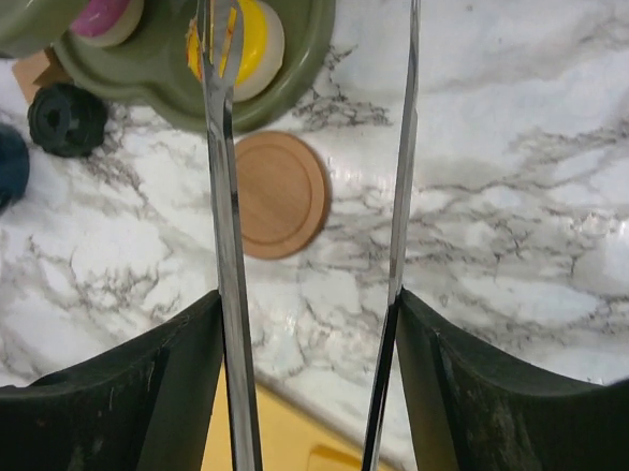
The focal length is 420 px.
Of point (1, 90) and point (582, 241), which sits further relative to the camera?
point (1, 90)

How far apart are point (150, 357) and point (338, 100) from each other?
23.4 cm

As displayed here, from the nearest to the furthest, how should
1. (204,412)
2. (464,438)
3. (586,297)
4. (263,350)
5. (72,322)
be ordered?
(464,438)
(204,412)
(586,297)
(263,350)
(72,322)

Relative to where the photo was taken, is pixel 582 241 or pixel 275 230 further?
pixel 275 230

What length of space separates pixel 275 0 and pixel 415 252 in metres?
0.197

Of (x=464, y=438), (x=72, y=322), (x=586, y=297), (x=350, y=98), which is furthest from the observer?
(x=72, y=322)

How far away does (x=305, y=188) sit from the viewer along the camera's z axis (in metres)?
0.287

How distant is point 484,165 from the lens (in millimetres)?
253

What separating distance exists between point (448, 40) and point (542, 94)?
0.066m

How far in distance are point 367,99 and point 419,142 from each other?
4.5cm

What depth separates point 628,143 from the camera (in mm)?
226

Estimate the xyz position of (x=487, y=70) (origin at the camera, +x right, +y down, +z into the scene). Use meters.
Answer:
(0.105, -0.100, 0.251)

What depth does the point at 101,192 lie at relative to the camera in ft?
1.181

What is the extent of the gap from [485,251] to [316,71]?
16.0 cm

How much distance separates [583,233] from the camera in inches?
9.25

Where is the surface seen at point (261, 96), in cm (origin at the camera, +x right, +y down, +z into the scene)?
(-3.6, -9.6, 29.3)

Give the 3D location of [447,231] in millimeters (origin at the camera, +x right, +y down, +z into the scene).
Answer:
(83, -3, 262)

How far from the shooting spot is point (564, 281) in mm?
239

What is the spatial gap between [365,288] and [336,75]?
0.473 ft

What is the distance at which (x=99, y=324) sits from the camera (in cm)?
36.5

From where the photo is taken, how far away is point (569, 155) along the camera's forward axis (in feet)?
0.777

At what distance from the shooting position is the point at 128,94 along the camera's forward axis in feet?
1.080
